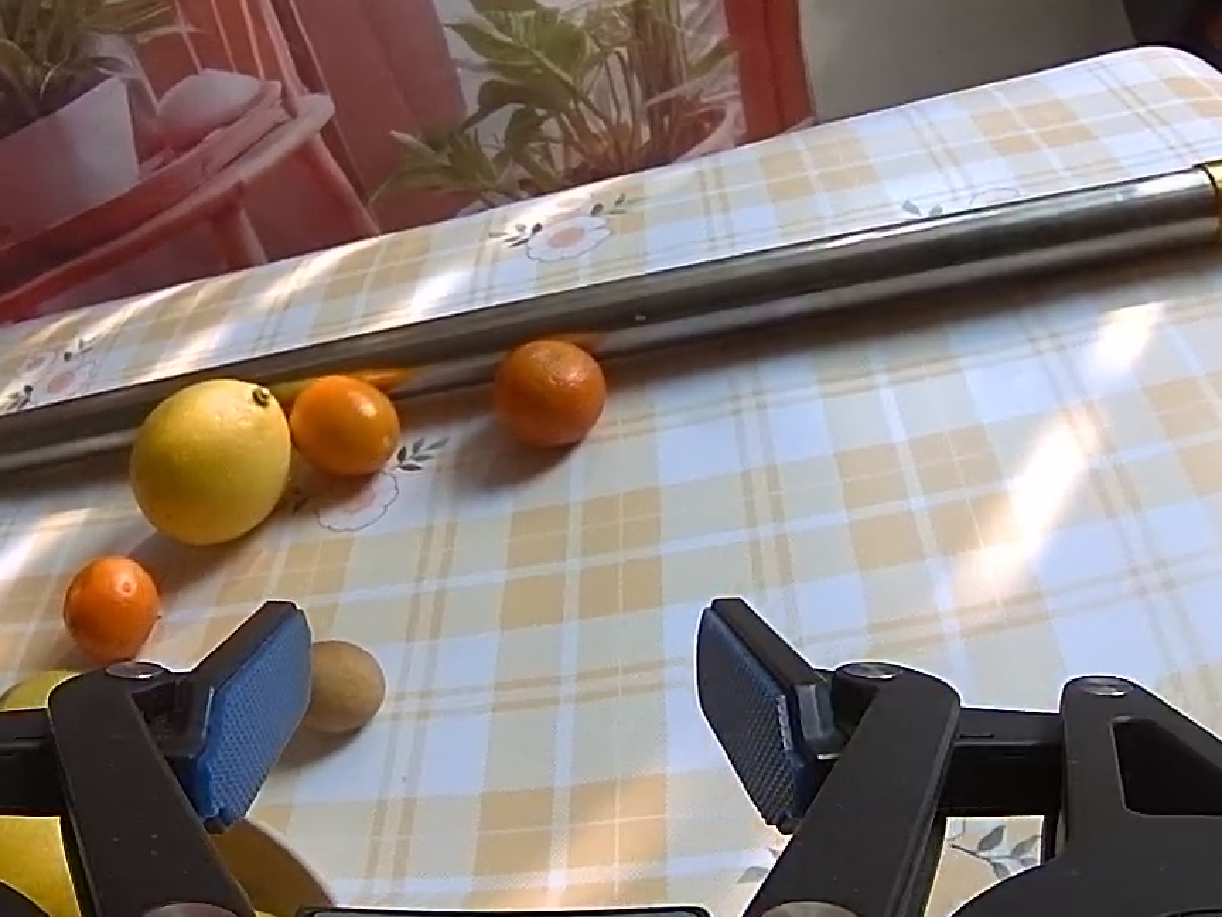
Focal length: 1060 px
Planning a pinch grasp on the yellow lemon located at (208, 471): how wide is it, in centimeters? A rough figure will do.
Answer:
6 centimeters, roughly.
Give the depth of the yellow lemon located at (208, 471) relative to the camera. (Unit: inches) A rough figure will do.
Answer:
I'd say 13 inches.
